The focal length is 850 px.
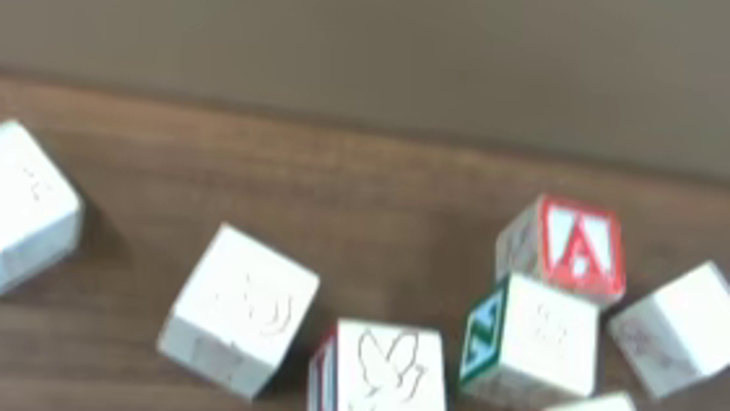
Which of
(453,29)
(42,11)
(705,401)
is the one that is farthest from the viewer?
(705,401)

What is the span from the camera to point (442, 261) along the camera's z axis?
0.28 meters

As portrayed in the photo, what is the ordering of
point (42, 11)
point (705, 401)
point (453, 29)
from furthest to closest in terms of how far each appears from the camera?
1. point (705, 401)
2. point (453, 29)
3. point (42, 11)

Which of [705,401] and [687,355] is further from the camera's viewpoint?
[705,401]

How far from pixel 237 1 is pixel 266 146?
5.4cm

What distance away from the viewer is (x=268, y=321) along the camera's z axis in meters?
0.21

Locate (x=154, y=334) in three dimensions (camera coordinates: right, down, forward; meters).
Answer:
(-0.058, 0.036, 0.234)

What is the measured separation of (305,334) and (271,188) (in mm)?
49

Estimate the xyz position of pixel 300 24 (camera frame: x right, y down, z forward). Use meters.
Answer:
(-0.020, -0.054, 0.250)

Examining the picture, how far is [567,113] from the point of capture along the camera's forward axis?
302 millimetres

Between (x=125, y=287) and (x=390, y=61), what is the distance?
107mm

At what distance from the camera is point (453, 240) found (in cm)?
28.5

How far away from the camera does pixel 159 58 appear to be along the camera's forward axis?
0.26 m

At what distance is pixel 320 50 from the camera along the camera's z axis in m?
0.26

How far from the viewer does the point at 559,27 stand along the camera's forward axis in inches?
10.20

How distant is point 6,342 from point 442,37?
5.98 inches

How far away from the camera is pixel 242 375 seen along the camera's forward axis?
22.2cm

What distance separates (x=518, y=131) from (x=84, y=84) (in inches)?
5.99

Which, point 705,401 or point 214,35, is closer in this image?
point 214,35

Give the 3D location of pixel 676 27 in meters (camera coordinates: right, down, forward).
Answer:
(0.098, -0.056, 0.263)

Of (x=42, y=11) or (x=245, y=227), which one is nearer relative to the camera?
(x=42, y=11)

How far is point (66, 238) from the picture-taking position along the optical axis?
226mm

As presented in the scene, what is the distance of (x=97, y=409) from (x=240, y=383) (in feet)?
0.12
